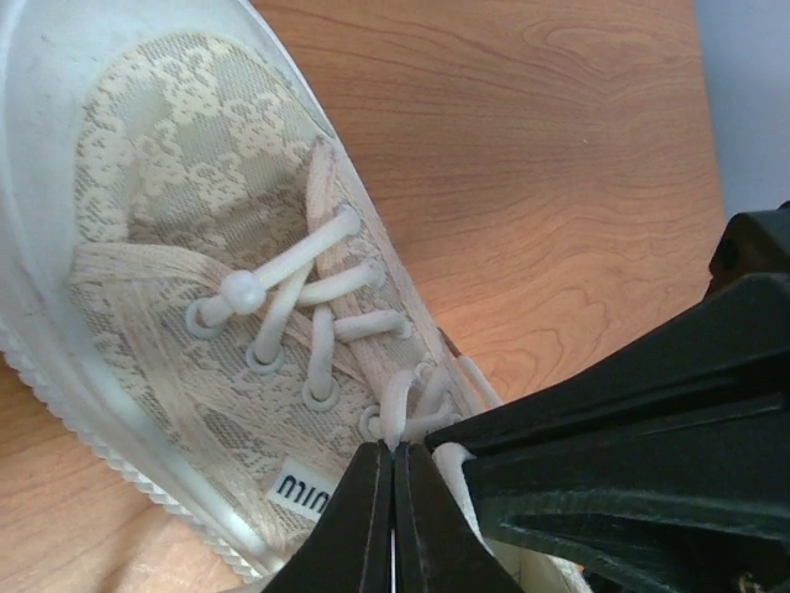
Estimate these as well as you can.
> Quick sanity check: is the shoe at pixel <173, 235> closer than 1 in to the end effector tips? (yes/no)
no
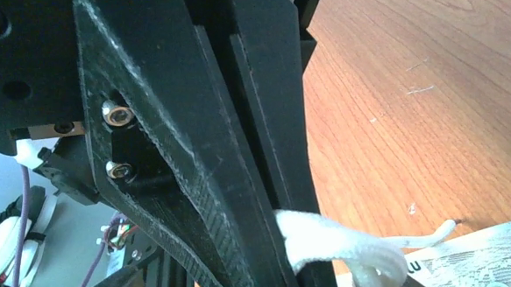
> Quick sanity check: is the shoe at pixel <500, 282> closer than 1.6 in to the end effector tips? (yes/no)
no
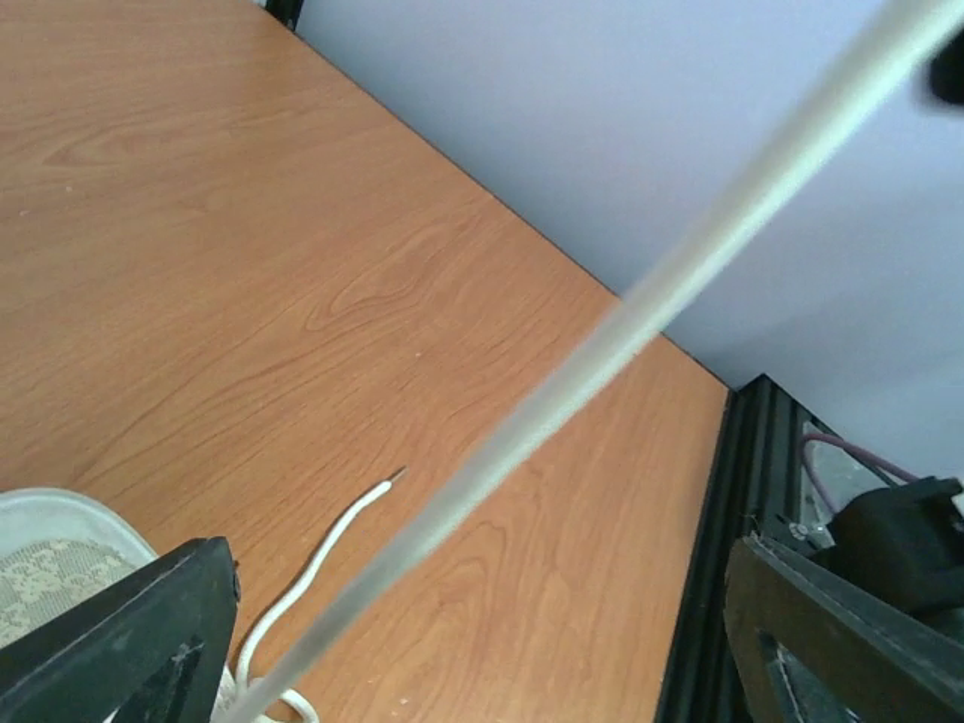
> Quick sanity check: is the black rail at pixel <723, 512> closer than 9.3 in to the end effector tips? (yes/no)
no
